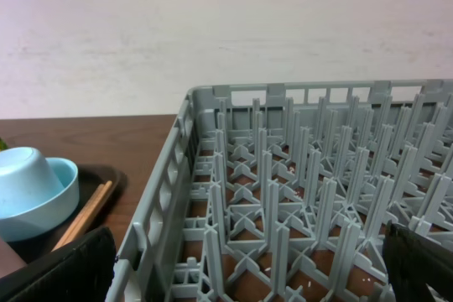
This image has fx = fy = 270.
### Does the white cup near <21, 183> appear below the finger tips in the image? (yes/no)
No.

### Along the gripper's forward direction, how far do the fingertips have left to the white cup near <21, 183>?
About 6.7 inches.

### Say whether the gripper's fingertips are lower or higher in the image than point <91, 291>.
Higher.

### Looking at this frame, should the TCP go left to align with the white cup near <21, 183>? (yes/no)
Yes.

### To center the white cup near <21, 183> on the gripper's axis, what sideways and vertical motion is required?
Left by 9.3 inches and down by 3.1 inches.

